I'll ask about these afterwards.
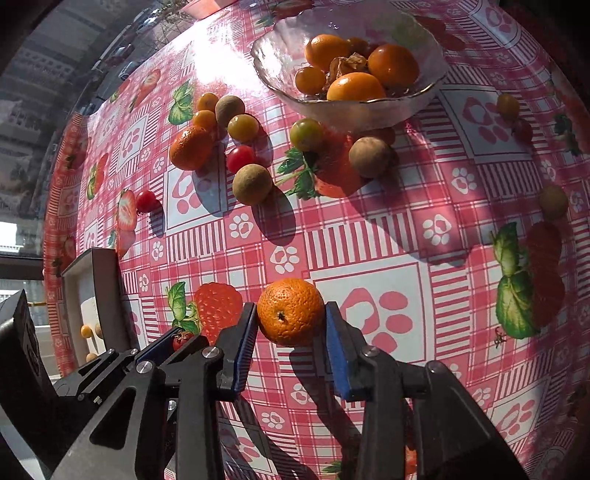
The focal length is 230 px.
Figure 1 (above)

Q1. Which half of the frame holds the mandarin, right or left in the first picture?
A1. right

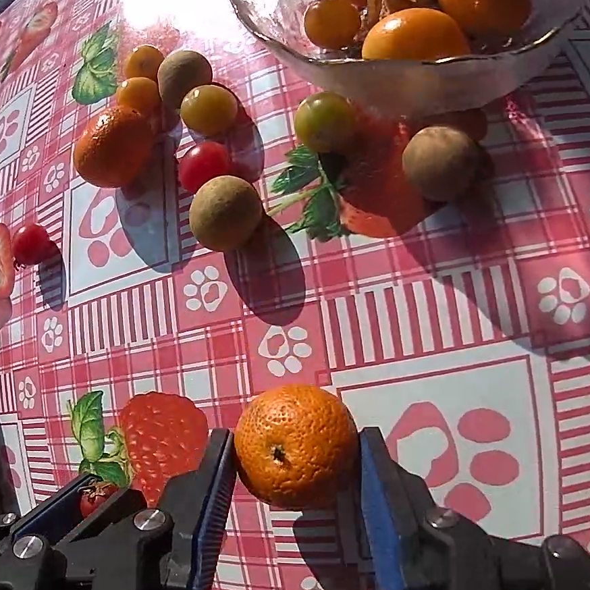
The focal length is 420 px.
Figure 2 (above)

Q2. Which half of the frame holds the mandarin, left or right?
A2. right

